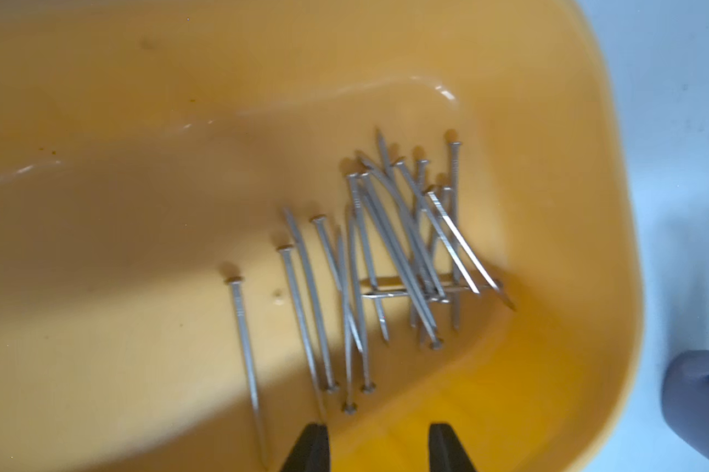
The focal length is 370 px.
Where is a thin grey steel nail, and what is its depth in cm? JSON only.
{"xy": [285, 250], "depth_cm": 14.5}
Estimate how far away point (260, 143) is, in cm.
14.0
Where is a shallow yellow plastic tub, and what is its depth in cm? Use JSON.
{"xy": [102, 122], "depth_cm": 11.0}
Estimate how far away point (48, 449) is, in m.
0.118
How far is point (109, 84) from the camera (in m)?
0.093
